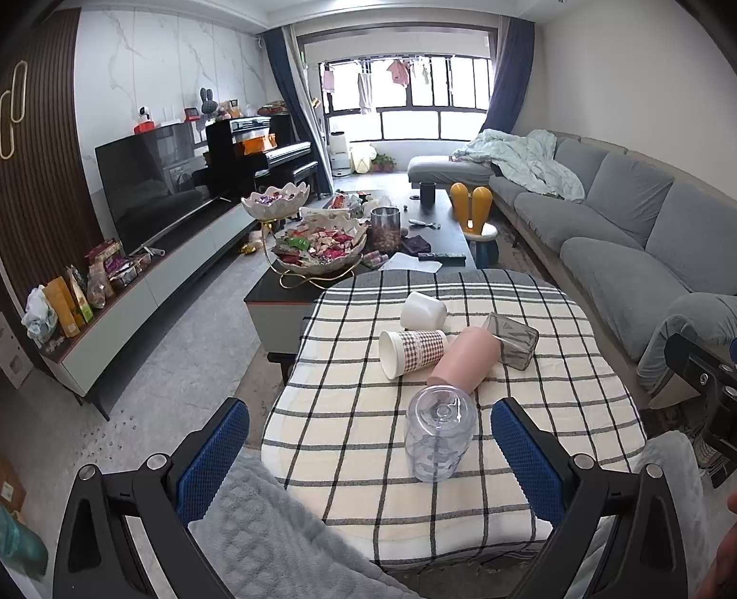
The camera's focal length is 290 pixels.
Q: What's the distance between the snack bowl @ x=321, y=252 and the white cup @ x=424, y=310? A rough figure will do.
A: It's about 438 millimetres.
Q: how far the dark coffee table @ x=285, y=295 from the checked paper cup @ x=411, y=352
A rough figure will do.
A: 529 millimetres or so.
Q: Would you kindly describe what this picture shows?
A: A robot gripper faces several cups on a cloth-covered surface in a living room with a grey sofa, a television and a coffee table holding sweets.
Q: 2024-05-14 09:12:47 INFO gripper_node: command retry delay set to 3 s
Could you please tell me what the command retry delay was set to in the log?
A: 3 s
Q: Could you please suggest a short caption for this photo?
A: Gripper before cups in a living room
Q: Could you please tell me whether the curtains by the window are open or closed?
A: The curtains are open, drawn to the sides of the window.
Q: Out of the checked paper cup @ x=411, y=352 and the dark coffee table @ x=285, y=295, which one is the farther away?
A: The dark coffee table is further.
